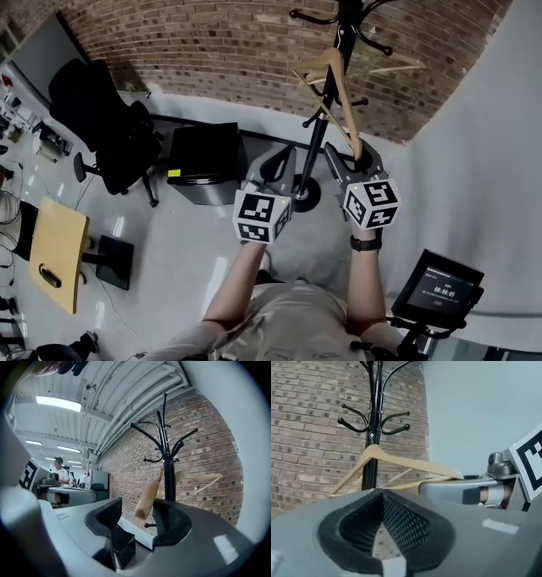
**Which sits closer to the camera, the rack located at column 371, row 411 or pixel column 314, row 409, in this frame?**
the rack located at column 371, row 411

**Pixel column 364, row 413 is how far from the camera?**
roughly 0.727 meters

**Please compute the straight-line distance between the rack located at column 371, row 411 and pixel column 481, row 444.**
roughly 0.686 meters

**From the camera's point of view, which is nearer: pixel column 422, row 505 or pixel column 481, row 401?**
pixel column 422, row 505

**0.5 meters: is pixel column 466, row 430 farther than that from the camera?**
yes

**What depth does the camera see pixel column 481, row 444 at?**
roughly 0.678 meters

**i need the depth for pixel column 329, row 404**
roughly 0.579 meters

